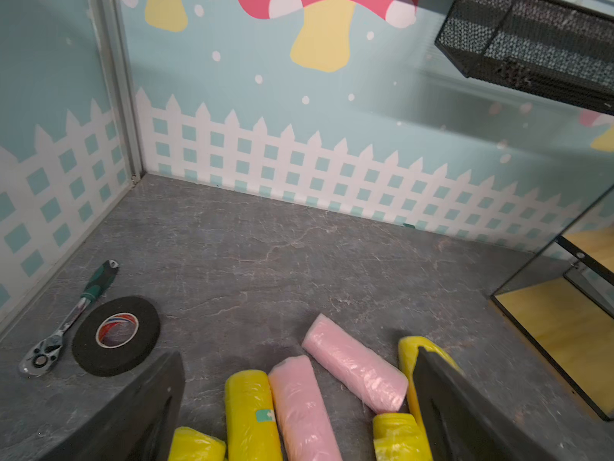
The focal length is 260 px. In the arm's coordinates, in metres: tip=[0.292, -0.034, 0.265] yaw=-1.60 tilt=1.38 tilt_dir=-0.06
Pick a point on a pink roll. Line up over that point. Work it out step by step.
Pink roll: pixel (372, 378)
Where the gripper would land: below the image
Offset right in the image ≈ 0.139 m
Offset up in the image ≈ 0.097 m
Image right, in the arm's axes = (cos(yaw), sin(yaw)) = (cos(-1.60), sin(-1.60)) = (-0.029, -1.000)
Image up, in the arm's axes = (-sin(yaw), cos(yaw)) = (1.000, -0.029)
Move = offset right · image right + offset up · image up = 0.139 · (-0.029, -1.000) + 0.097 · (1.000, -0.029) = (0.093, -0.142) m
New position = tip + move = (0.292, -0.034) + (0.093, -0.142) = (0.385, -0.176) m
Distance to move = √(0.093² + (-0.142)²) = 0.170 m
Already lined up (within 0.02 m)? 0.170 ≥ 0.02, so no
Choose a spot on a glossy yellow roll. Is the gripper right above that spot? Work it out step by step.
Glossy yellow roll: pixel (400, 442)
Where the gripper would land: below the image
Offset right in the image ≈ 0.155 m
Offset up in the image ≈ 0.038 m
Image right, in the arm's axes = (cos(yaw), sin(yaw)) = (cos(-1.60), sin(-1.60)) = (-0.029, -1.000)
Image up, in the arm's axes = (-sin(yaw), cos(yaw)) = (1.000, -0.029)
Move = offset right · image right + offset up · image up = 0.155 · (-0.029, -1.000) + 0.038 · (1.000, -0.029) = (0.034, -0.156) m
New position = tip + move = (0.292, -0.034) + (0.034, -0.156) = (0.326, -0.190) m
Distance to move = √(0.034² + (-0.156)²) = 0.160 m
Lined up (within 0.02 m)? 0.160 ≥ 0.02, so no
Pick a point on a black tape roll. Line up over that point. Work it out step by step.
Black tape roll: pixel (108, 359)
Where the gripper would land: below the image
Offset right in the image ≈ -0.170 m
Offset up in the image ≈ 0.097 m
Image right, in the arm's axes = (cos(yaw), sin(yaw)) = (cos(-1.60), sin(-1.60)) = (-0.029, -1.000)
Image up, in the arm's axes = (-sin(yaw), cos(yaw)) = (1.000, -0.029)
Move = offset right · image right + offset up · image up = -0.170 · (-0.029, -1.000) + 0.097 · (1.000, -0.029) = (0.102, 0.167) m
New position = tip + move = (0.292, -0.034) + (0.102, 0.167) = (0.394, 0.133) m
Distance to move = √(0.102² + 0.167²) = 0.196 m
Already lined up (within 0.02 m)? 0.196 ≥ 0.02, so no
